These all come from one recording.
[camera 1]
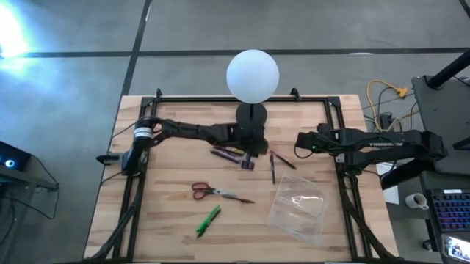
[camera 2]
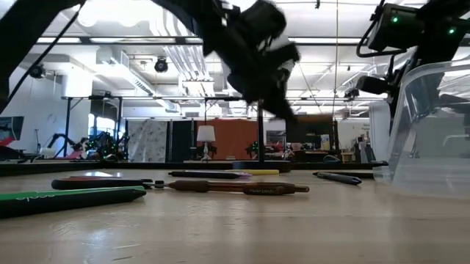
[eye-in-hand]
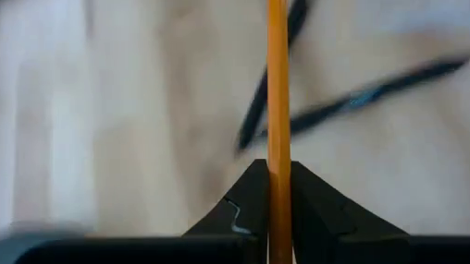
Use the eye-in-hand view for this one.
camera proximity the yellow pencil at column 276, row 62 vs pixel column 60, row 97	the yellow pencil at column 276, row 62
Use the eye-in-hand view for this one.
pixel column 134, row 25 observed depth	290 mm
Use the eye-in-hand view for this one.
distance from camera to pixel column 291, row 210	83 mm
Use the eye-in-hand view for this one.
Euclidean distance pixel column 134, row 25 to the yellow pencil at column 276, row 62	238 mm
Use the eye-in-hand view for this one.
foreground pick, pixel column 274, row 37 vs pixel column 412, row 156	pixel column 274, row 37
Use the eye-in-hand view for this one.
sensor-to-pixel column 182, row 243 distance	35 mm
